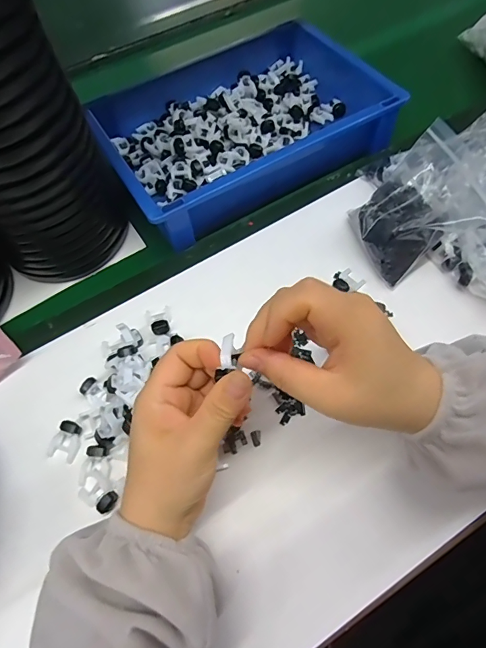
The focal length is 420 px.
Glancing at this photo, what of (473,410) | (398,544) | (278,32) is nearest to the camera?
(473,410)

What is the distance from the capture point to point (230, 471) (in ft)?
1.060

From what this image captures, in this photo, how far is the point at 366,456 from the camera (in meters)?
0.322

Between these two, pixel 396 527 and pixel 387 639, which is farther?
pixel 387 639

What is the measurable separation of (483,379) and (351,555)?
0.158m

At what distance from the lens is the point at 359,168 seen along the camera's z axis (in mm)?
470

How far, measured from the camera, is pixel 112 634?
21.2 cm

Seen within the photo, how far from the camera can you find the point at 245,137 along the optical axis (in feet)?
1.551

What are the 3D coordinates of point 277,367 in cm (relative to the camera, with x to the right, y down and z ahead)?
(2.0, 2.5, 24.3)

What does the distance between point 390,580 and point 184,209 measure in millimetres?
343

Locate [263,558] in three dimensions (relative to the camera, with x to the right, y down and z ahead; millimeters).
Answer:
(15, 166, 298)

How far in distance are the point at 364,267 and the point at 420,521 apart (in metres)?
0.222

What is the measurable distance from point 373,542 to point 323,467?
0.060 metres

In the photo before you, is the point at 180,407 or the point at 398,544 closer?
the point at 180,407

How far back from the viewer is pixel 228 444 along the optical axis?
1.095 ft

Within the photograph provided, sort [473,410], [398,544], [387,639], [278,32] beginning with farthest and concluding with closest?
[278,32]
[387,639]
[398,544]
[473,410]

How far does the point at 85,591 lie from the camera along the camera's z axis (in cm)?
22.7

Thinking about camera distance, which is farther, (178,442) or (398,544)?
(398,544)

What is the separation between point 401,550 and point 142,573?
0.599 feet

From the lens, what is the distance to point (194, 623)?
0.730ft

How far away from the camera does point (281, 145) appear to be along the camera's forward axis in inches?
18.92

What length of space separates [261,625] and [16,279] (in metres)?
0.395

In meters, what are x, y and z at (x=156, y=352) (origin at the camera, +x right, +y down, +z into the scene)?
(-0.077, 0.025, 0.374)
